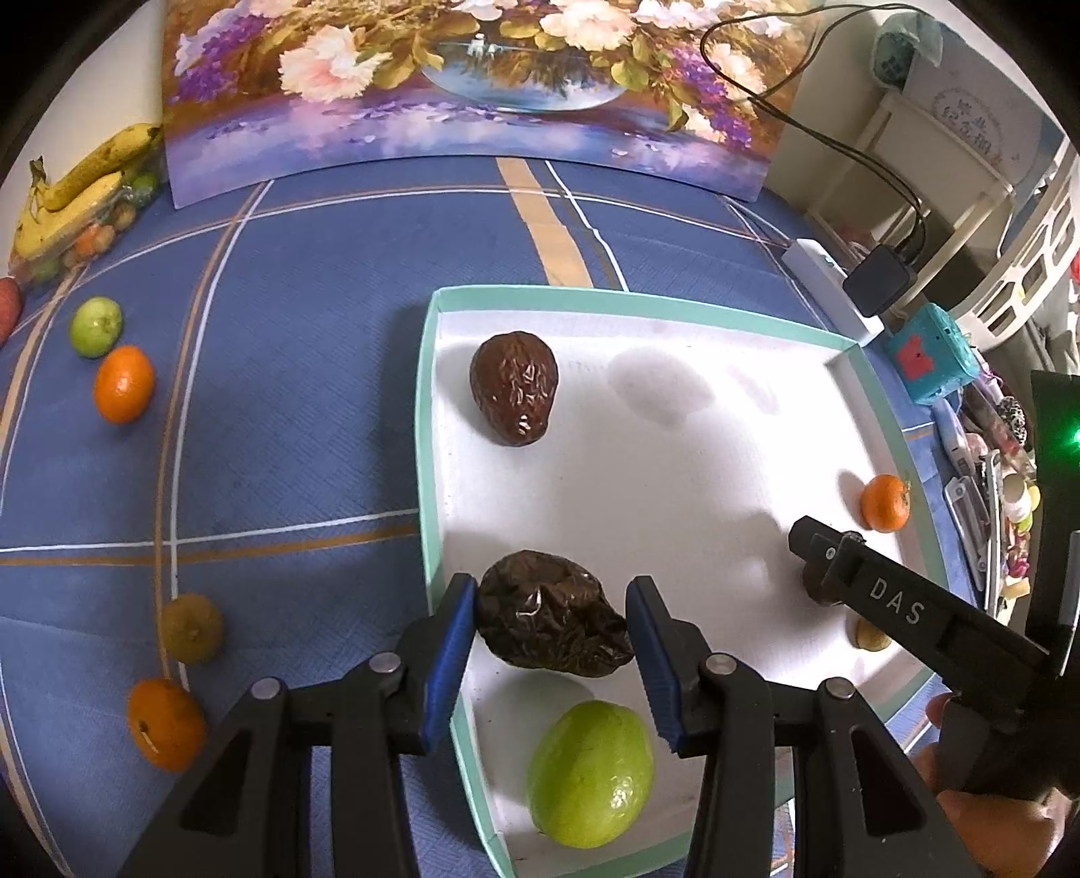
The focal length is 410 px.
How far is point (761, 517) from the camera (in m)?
0.180
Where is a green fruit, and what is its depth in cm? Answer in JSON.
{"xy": [590, 769], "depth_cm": 9.5}
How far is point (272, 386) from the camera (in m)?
0.151
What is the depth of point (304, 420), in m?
0.150
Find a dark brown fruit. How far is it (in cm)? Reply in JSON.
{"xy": [515, 370], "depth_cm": 14.7}
